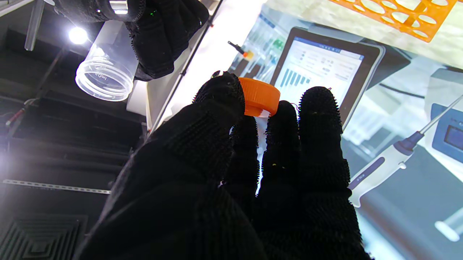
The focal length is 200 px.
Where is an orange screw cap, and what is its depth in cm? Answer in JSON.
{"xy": [259, 97], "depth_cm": 11.6}
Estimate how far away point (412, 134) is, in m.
0.478
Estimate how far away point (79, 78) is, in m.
0.121
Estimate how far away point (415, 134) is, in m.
0.474
